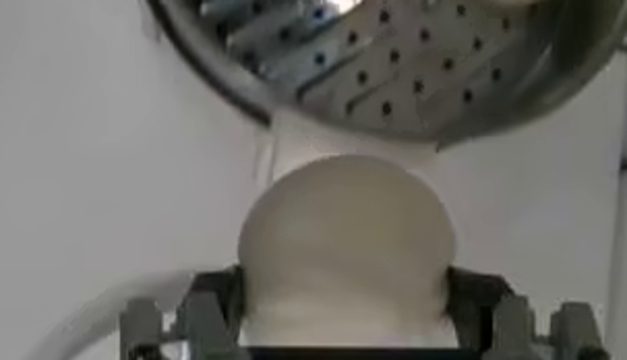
Comparing the point at (508, 102) and the point at (609, 249), the more distant object is the point at (609, 249).
Comparing the point at (590, 267) and the point at (52, 32), the smaller distance from the camera belongs to the point at (52, 32).
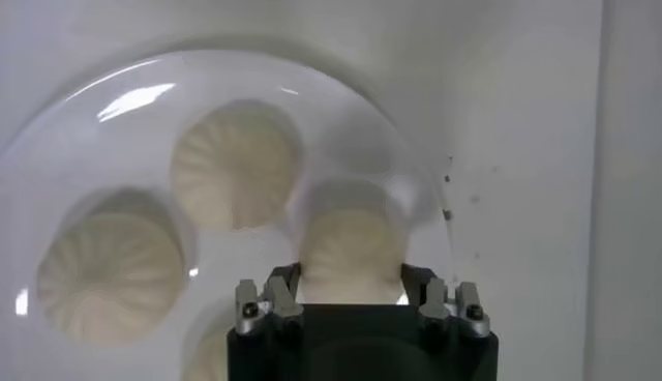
Comparing the point at (82, 138) and the point at (293, 60), the more distant object is the point at (293, 60).
Comparing the point at (228, 273) and the point at (598, 215), the smaller distance from the camera belongs to the point at (228, 273).
